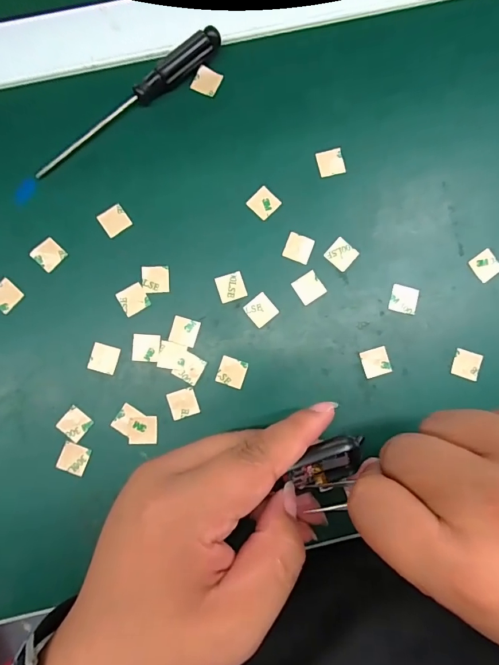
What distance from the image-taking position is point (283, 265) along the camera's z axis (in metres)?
0.24

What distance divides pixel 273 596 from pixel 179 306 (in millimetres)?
150

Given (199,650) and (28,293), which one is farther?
(28,293)

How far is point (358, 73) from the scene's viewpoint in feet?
0.82

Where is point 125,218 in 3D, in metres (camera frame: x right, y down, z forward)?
(-0.073, -0.067, 0.245)

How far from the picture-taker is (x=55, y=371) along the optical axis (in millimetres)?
236

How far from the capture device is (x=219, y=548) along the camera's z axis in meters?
0.17

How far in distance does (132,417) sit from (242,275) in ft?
0.33

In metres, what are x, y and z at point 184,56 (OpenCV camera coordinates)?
(-0.037, -0.159, 0.241)

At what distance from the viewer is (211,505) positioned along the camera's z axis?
0.16 m

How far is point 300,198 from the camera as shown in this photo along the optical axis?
9.76 inches

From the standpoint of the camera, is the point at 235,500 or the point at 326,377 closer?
the point at 235,500

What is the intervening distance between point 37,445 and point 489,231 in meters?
0.29

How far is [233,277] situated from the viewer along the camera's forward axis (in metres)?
0.24

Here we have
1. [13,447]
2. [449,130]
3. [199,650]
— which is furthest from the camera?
[449,130]

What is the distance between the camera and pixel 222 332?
0.24m

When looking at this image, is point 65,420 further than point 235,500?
Yes

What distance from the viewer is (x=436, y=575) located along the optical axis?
12.9 cm

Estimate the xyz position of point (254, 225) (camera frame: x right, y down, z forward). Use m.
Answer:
(0.003, -0.063, 0.246)

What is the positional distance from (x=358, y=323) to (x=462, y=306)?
0.202 ft

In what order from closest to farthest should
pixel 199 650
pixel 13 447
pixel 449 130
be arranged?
pixel 199 650
pixel 13 447
pixel 449 130

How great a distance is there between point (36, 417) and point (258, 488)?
0.460 feet

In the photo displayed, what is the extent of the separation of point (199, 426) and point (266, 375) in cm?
4.7
